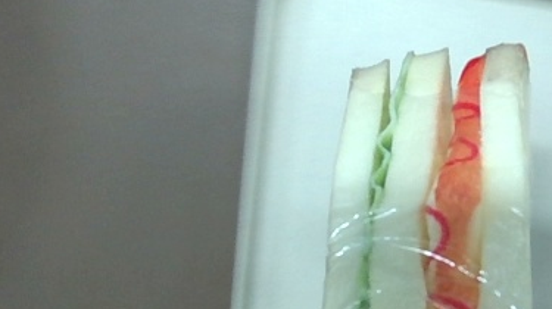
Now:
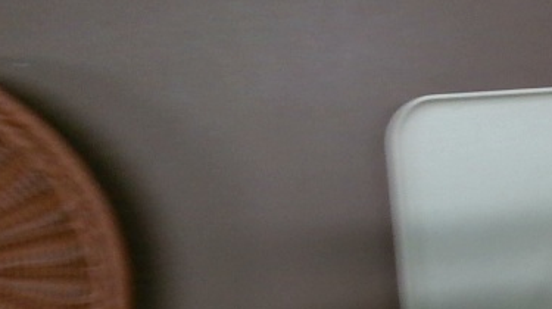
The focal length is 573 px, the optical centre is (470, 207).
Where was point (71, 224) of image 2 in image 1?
out of view
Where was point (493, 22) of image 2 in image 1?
out of view
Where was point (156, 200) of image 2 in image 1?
out of view
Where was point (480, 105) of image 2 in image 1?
out of view
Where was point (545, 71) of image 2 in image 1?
out of view
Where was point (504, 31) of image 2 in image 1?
out of view
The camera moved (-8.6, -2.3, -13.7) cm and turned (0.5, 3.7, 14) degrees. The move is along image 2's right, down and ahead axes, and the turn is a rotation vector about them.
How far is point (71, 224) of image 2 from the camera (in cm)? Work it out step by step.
Same point in image 1: out of view, so can't triangulate
Depth ≈ 38.4 cm
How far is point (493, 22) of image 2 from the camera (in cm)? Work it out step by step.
Same point in image 1: out of view, so can't triangulate
Depth ≈ 42.4 cm
